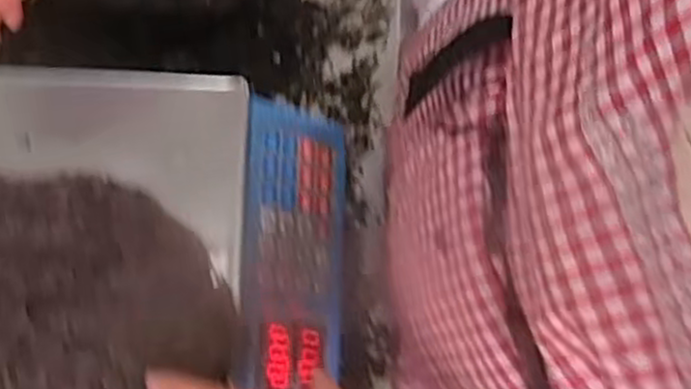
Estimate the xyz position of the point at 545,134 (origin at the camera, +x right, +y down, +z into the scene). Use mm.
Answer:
(67, -21, 274)

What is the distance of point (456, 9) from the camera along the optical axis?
52.2 cm

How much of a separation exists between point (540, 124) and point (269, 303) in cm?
25.2

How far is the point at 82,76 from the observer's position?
460mm

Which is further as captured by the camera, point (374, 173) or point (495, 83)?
point (374, 173)

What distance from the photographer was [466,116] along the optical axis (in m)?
0.38

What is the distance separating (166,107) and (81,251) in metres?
0.10

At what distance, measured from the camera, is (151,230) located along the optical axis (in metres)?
0.44

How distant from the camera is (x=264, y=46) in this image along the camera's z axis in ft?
2.17

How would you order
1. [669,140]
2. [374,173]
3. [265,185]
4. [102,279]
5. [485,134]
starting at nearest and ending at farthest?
[669,140]
[485,134]
[102,279]
[265,185]
[374,173]

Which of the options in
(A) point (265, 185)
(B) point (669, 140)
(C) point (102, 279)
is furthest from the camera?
(A) point (265, 185)

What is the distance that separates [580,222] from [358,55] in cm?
45.1

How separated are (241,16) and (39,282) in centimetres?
32.5

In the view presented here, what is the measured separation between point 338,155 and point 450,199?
17.7 centimetres

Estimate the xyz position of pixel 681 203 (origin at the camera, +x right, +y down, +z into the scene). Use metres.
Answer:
(0.089, 0.002, 0.220)

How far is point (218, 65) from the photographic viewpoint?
0.64 m

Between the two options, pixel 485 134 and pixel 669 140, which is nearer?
pixel 669 140

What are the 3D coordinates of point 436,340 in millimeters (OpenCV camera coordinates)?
(46, 76, 410)

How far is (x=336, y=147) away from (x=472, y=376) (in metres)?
0.21

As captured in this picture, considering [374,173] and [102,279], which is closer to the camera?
[102,279]

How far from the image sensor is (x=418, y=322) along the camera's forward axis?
426 millimetres

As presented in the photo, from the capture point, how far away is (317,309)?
0.52 metres

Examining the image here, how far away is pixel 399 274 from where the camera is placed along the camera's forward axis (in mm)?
452
